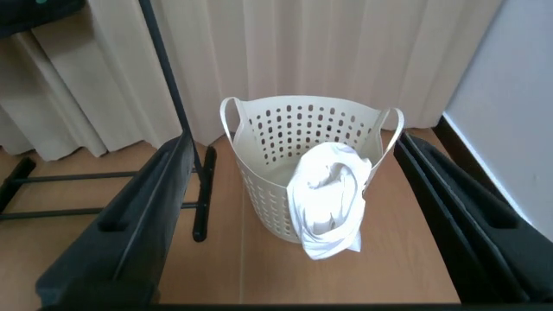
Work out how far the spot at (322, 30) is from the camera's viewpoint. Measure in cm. approx. 89.7 cm
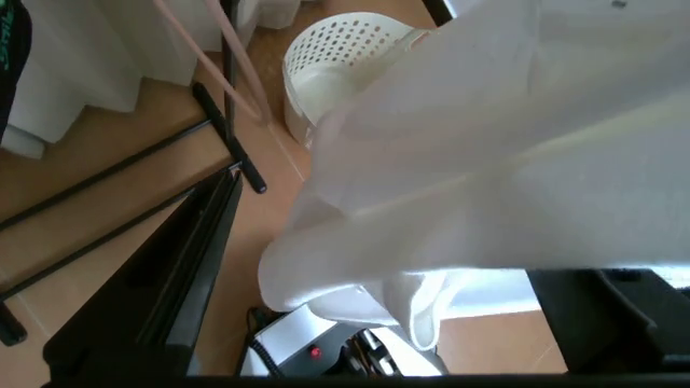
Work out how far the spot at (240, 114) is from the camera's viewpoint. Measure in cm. approx. 118.1 cm
